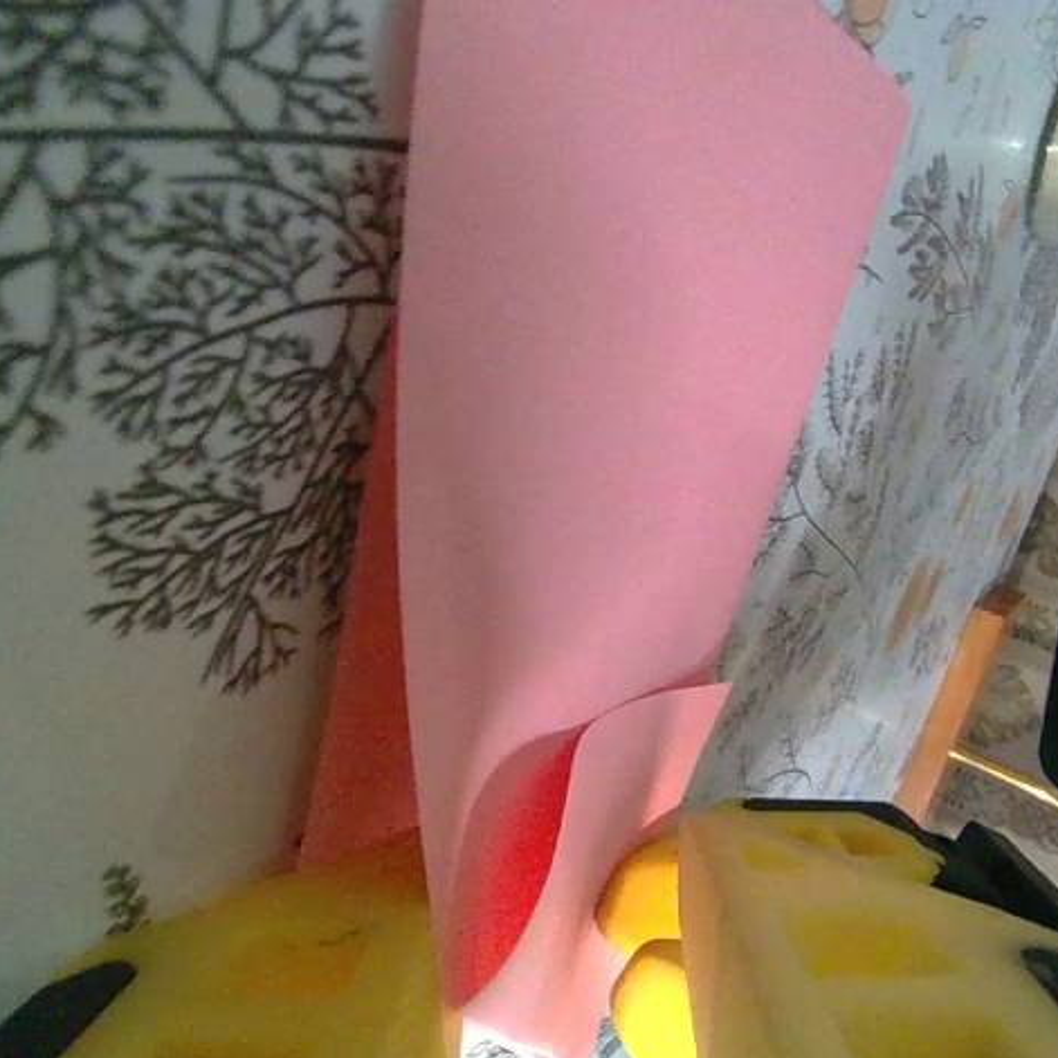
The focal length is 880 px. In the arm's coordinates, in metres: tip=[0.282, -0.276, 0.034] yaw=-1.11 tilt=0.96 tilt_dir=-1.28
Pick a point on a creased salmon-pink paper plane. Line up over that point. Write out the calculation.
Creased salmon-pink paper plane: pixel (650, 178)
Spot straight below the gripper: (467, 796)
Gap right in the image ~ 0.035 m
Gap up in the image ~ 0.062 m
Image right, in the arm's axes = (cos(yaw), sin(yaw)) = (cos(-1.11), sin(-1.11)) = (0.445, -0.896)
Image up, in the arm's axes = (-sin(yaw), cos(yaw)) = (0.896, 0.445)
Move = gap right * image right + gap up * image up = 0.035 * (0.445, -0.896) + 0.062 * (0.896, 0.445) = (0.071, -0.004) m
Goal = tip + move = (0.282, -0.276) + (0.071, -0.004) = (0.353, -0.280) m
Distance to move = sqrt(0.071**2 + (-0.004)**2) = 0.071 m
Already lined up (within 0.02 m)? 0.071 >= 0.02, so no
